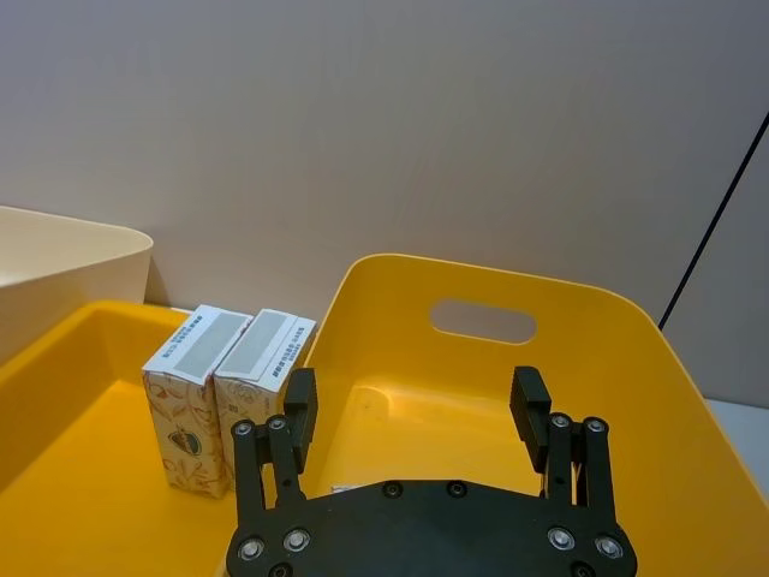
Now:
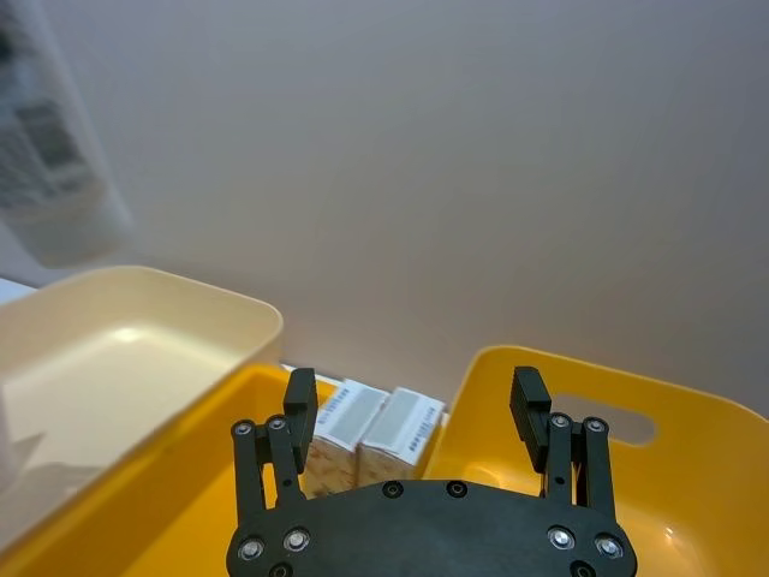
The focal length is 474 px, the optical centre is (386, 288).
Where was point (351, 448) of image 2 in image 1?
[202, 382]
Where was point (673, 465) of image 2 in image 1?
[551, 360]
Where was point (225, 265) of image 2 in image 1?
[52, 186]
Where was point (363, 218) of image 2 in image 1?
[213, 118]
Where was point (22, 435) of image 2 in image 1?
out of view
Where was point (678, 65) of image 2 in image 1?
out of view
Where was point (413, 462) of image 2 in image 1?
[276, 388]
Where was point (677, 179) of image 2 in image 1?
[552, 59]
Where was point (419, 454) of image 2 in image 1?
[284, 379]
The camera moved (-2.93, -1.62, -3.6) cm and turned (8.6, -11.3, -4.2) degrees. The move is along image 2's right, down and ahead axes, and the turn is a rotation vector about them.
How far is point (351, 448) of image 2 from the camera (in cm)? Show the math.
In image 1: (202, 382)
Lens distortion: small
Without the rotation = (202, 382) rotated by (-8.6, 11.3, 4.2) degrees = (290, 441)
Shift in x = 290 - 351 = -61 px
Pixels from centre = 290 - 386 = -96 px
Depth = (focal length × move right - pixels from centre × move ahead) / shift = (474 × (-2.93) - (-96) × (-3.6)) / (-61) = (-1388.82 - 345.6) / (-61) = -1734.42 / (-61) = 28.4 cm
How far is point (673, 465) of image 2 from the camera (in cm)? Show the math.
In image 1: (551, 360)
Lens distortion: small
Without the rotation = (551, 360) rotated by (-8.6, 11.3, 4.2) degrees = (665, 464)
Shift in x = 665 - 673 = -8 px, too small to triangulate
Depth ≈ 35.2 cm
